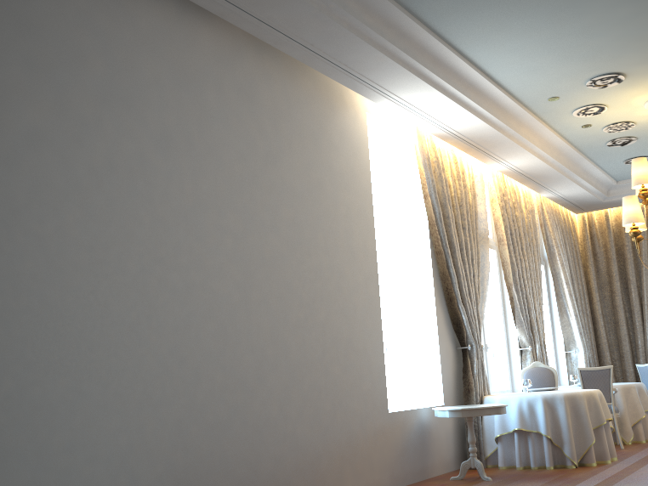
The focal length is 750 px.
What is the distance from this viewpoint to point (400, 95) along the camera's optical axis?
8003mm

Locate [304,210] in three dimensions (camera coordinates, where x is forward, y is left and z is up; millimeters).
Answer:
(7096, 180, 308)

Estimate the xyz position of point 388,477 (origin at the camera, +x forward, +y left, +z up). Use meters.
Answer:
(7.62, -0.65, -2.37)

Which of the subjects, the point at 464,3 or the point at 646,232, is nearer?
the point at 464,3

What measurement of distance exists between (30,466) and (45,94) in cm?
227

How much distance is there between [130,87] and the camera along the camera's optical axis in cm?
544

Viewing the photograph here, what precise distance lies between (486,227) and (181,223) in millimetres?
6010

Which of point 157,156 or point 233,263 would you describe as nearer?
point 157,156

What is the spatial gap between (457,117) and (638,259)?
7.14 m

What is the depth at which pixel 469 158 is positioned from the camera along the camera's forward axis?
1070 cm

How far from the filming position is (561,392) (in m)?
8.84

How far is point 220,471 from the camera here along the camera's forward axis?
5.61 m

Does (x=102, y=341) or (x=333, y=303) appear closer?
(x=102, y=341)

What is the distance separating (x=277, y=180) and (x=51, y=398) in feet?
9.82

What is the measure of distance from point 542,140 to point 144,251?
6882 mm

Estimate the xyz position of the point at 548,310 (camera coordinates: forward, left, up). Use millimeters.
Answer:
(13536, -4046, -1216)

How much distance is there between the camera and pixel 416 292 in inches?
368

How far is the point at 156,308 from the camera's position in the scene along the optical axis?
5.33 m

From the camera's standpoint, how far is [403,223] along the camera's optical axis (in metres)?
9.56

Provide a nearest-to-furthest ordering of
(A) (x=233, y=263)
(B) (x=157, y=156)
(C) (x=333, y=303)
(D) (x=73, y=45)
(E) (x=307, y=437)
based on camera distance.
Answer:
(D) (x=73, y=45) → (B) (x=157, y=156) → (A) (x=233, y=263) → (E) (x=307, y=437) → (C) (x=333, y=303)

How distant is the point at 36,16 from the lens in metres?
4.84

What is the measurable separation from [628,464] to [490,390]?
2468 mm

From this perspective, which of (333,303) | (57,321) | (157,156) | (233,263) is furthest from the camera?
(333,303)
